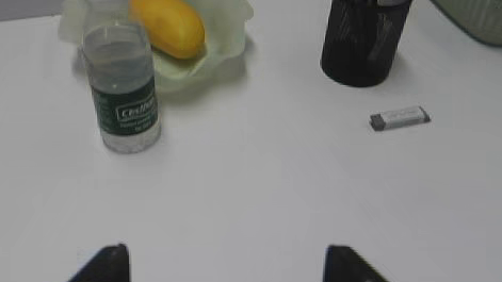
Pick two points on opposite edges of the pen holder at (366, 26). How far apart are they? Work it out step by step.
Actual size ≈ 7.4 cm
Opposite edges: (330, 13), (398, 37)
Size in the image = √((398 − 330)² + (37 − 13)²) = 72 px
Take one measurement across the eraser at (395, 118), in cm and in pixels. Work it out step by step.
Actual size ≈ 6.0 cm
Opposite edges: (370, 123), (426, 113)
Size in the image = √((426 − 370)² + (123 − 113)²) = 57 px
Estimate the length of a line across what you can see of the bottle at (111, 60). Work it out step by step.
Actual size ≈ 5.6 cm
Opposite edges: (86, 66), (150, 51)
Size in the image = √((150 − 86)² + (66 − 51)²) = 66 px
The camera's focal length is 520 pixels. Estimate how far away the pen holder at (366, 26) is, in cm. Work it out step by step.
Distance = focal length × actual size ÷ size in the image = 520 × 7.4 ÷ 72 = 53.4 cm
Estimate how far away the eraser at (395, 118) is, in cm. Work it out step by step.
Distance = focal length × actual size ÷ size in the image = 520 × 6.0 ÷ 57 = 54.7 cm
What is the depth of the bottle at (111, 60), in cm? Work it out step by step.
Distance = focal length × actual size ÷ size in the image = 520 × 5.6 ÷ 66 = 44.1 cm
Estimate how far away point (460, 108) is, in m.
0.557
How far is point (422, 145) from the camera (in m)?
0.518
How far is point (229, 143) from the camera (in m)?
0.518
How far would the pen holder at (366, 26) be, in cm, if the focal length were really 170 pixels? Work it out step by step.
Distance = focal length × actual size ÷ size in the image = 170 × 7.4 ÷ 72 = 17.5 cm
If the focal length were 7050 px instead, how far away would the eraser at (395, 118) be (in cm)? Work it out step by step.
Distance = focal length × actual size ÷ size in the image = 7050 × 6.0 ÷ 57 = 742.1 cm
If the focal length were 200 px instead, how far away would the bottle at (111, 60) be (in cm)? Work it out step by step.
Distance = focal length × actual size ÷ size in the image = 200 × 5.6 ÷ 66 = 17.0 cm
